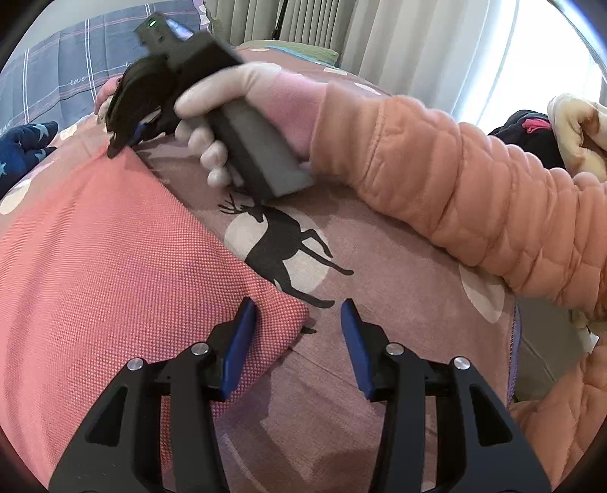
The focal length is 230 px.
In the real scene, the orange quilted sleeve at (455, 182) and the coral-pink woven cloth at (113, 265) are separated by nine inches, point to point.
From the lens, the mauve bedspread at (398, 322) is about five inches away.
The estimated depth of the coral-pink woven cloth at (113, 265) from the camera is four inches.
